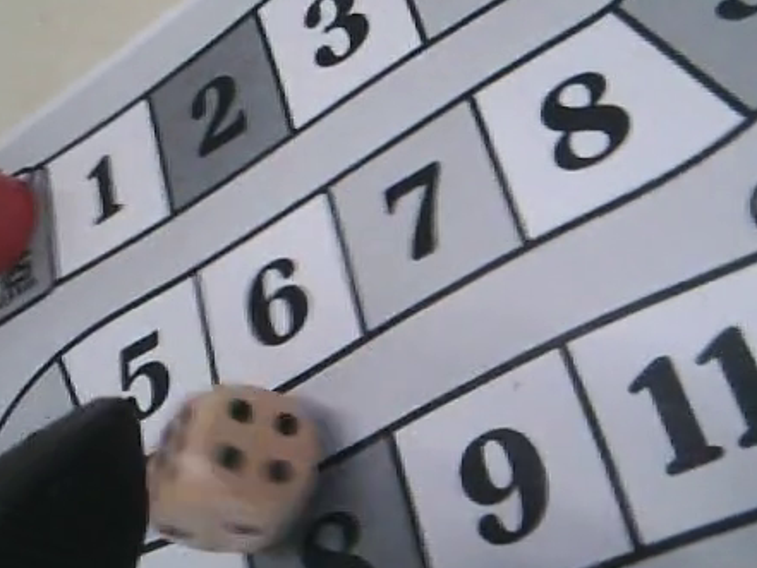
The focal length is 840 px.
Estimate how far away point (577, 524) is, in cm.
17.3
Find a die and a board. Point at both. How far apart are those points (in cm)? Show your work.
Die: at (234, 462), depth: about 17.9 cm
Board: at (520, 169), depth: about 20.2 cm
Offset in the image plane: about 9.0 cm
Depth offset = 20.2 - 17.9 = 2.3 cm
Distance = sqrt(offset in the image plane^2 + depth offset^2) = sqrt(9.0^2 + 2.3^2) = 9.3 cm
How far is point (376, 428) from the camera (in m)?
0.201
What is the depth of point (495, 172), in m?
0.204
